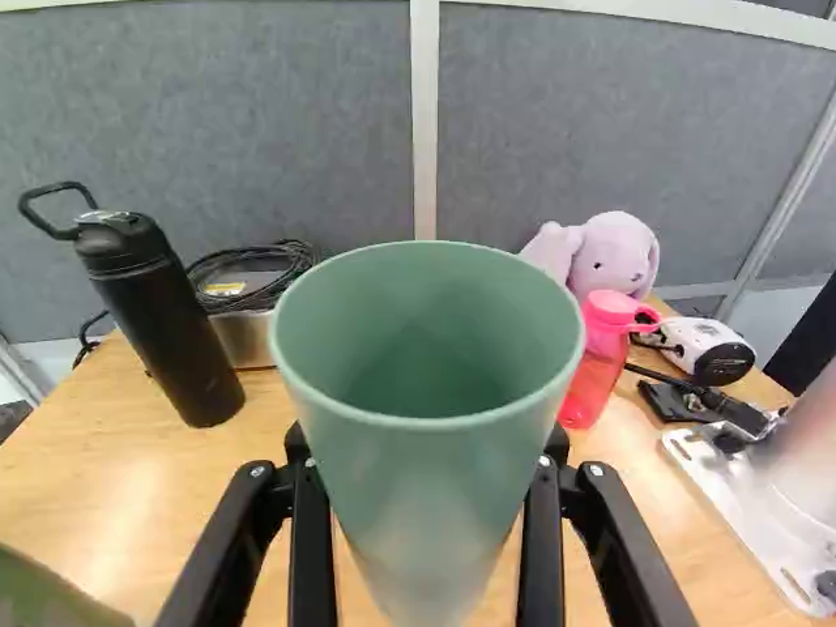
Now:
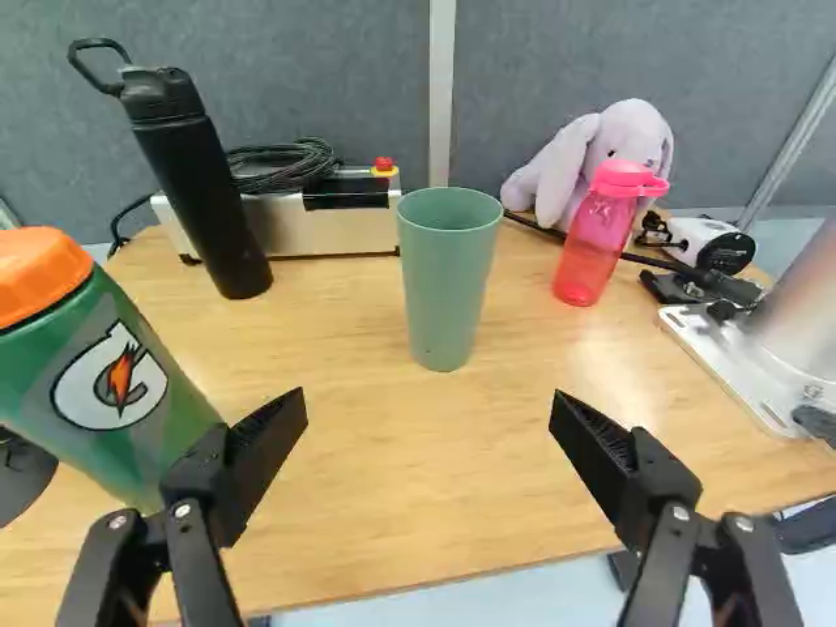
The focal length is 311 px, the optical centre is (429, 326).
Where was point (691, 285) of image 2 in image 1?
[692, 397]
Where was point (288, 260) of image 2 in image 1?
[265, 371]
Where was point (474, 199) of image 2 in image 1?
hidden
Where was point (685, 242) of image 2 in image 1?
[680, 347]
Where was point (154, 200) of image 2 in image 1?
hidden
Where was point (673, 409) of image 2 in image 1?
[690, 579]
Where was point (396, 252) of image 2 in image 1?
hidden
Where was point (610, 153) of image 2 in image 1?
[596, 265]
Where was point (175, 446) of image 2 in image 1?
out of view
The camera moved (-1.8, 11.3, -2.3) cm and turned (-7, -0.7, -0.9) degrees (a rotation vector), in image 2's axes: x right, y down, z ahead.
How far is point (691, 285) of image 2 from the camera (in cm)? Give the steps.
Same point in image 1: (692, 397)
Lens distortion: small
With the camera's turn undone = (692, 397) rotated by (7, 0.7, 0.9) degrees = (692, 363)
Parallax in y = 363 - 285 = 78 px
Pixels from centre = 363 - 326 = 37 px
Depth = (focal length × move down - pixels from centre × move ahead) / parallax = (311 × 11.3 - 37 × (-2.3)) / 78 = (3514.3 - (-85.1)) / 78 = 3599.4 / 78 = 46.1 cm
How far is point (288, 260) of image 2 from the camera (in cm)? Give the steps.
Same point in image 1: (265, 371)
Lens distortion: small
With the camera's turn undone = (265, 371) rotated by (7, 0.7, 0.9) degrees = (271, 330)
Parallax in y = 330 - 260 = 70 px
Pixels from centre = 330 - 326 = 4 px
Depth = (focal length × move down - pixels from centre × move ahead) / parallax = (311 × 11.3 - 4 × (-2.3)) / 70 = (3514.3 - (-9.2)) / 70 = 3523.5 / 70 = 50.3 cm
